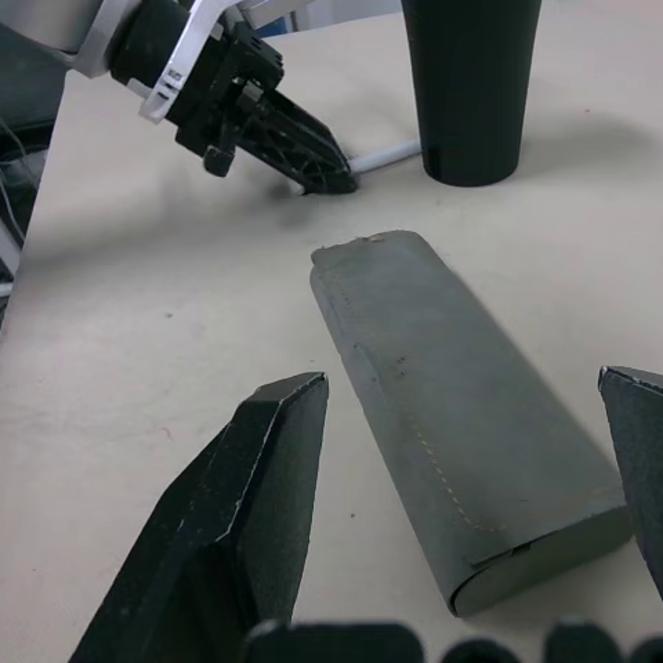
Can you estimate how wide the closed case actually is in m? I'd put it at 0.055 m.
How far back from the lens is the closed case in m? I'd say 0.166 m.
